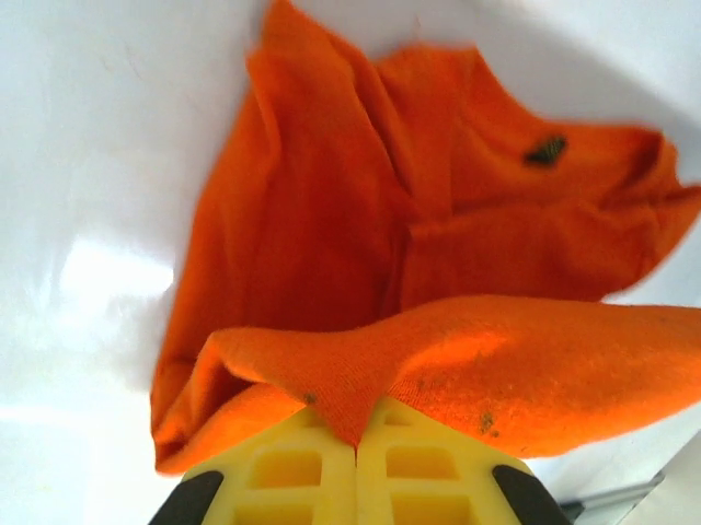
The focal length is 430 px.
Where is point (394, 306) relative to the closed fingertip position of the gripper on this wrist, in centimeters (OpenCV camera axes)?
(2.1, -1.2, 12.6)

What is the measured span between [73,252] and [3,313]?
37mm

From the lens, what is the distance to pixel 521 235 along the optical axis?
237mm

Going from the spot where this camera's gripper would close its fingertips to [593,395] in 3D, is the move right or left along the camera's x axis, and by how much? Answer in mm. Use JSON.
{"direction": "right", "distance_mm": 81}

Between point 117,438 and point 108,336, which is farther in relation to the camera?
point 117,438

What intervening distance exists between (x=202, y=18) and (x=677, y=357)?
0.195 m

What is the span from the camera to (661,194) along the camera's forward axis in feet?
0.870

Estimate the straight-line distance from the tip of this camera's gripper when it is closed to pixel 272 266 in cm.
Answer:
10.8

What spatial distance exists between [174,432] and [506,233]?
0.621 ft

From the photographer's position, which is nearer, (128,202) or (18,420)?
(128,202)

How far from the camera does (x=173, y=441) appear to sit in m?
0.187

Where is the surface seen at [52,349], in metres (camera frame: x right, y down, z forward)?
(-0.125, 0.037, 0.178)

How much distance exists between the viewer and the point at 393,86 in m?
0.172

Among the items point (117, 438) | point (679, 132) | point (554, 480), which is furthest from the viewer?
point (554, 480)

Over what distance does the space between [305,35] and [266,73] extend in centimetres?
1.9

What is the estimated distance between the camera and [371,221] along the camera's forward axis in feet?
0.644

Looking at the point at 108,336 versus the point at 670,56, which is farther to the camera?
the point at 670,56

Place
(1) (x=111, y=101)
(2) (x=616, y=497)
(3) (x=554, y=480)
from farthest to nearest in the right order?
(2) (x=616, y=497) > (3) (x=554, y=480) > (1) (x=111, y=101)

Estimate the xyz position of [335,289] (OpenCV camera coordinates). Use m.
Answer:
(-0.007, 0.013, 0.206)

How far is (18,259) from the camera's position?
154 millimetres

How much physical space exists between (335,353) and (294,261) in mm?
104

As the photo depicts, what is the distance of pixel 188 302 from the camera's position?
0.608 ft

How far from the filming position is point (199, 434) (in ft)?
0.526

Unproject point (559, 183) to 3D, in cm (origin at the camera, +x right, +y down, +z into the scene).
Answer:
(11.4, -4.3, 23.4)

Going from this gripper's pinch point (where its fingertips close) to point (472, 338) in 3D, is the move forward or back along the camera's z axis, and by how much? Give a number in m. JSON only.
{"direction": "forward", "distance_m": 0.027}

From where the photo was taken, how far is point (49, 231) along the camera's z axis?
15.3 centimetres

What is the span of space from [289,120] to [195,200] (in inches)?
1.88
